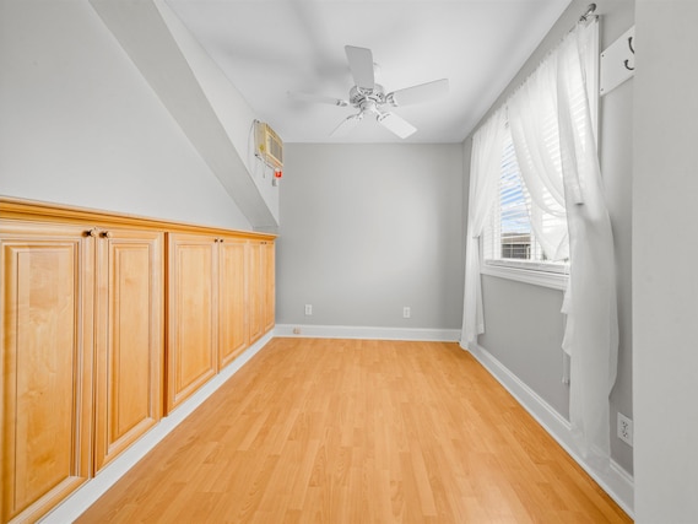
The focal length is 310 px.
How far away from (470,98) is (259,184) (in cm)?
206

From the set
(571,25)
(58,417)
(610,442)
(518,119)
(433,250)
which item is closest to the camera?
(58,417)

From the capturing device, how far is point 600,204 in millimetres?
1305

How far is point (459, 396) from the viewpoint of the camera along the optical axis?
217 cm

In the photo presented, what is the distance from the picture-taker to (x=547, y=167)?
1.68 m

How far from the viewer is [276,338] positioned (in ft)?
12.2

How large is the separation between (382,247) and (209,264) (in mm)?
2050

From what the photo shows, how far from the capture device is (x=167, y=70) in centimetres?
198

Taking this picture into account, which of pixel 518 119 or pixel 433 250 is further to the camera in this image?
pixel 433 250

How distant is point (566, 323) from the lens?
5.34ft

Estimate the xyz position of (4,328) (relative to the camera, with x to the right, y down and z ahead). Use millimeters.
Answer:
(-985, 190, 940)

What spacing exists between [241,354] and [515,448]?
6.84 ft

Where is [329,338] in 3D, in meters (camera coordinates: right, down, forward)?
(-0.22, 0.90, 3.69)

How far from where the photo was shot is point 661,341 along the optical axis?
628 millimetres

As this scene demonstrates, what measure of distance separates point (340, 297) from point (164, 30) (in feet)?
9.06

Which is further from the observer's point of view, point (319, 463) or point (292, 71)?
point (292, 71)

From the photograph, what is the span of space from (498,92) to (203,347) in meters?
2.94

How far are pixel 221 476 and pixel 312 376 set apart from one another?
1162 millimetres

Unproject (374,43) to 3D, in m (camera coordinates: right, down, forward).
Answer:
(0.17, -1.38, 1.96)

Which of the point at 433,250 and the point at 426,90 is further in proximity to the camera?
the point at 433,250

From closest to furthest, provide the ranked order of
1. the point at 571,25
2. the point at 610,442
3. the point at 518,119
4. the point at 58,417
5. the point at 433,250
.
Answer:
the point at 58,417, the point at 610,442, the point at 571,25, the point at 518,119, the point at 433,250

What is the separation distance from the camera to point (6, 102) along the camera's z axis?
128cm

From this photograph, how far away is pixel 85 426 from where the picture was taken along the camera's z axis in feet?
3.94
